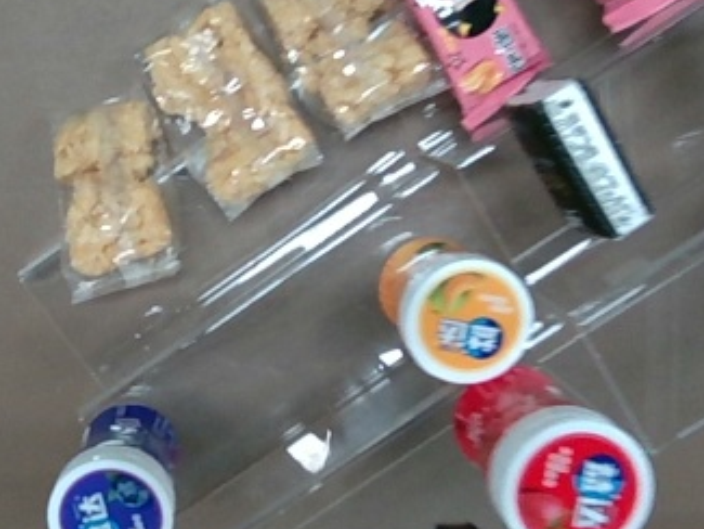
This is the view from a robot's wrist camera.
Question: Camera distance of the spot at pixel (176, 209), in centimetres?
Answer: 49.6 centimetres

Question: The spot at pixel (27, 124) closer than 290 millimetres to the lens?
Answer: nope

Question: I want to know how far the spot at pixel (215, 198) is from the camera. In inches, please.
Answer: 18.5 inches

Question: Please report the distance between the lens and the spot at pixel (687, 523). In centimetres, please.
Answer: 57.9 centimetres

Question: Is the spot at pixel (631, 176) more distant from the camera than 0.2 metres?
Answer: yep

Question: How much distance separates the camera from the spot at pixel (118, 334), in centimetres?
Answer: 51.6 centimetres

